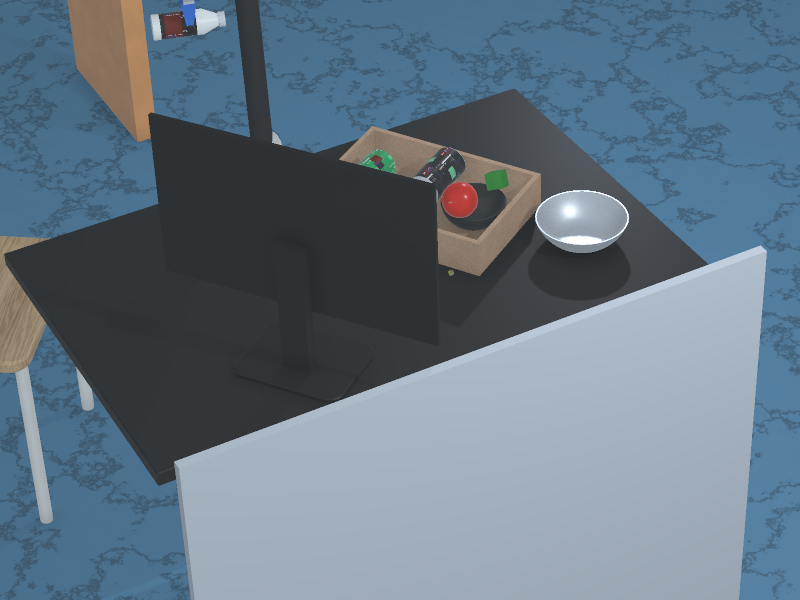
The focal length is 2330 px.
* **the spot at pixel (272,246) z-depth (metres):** 4.09
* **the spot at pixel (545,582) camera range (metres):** 4.45
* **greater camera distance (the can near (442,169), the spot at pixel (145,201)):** spot at pixel (145,201)
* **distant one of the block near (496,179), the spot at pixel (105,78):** spot at pixel (105,78)
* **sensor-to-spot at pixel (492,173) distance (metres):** 4.53
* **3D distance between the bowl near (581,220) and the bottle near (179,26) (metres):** 0.88
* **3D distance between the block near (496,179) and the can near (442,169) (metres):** 0.11
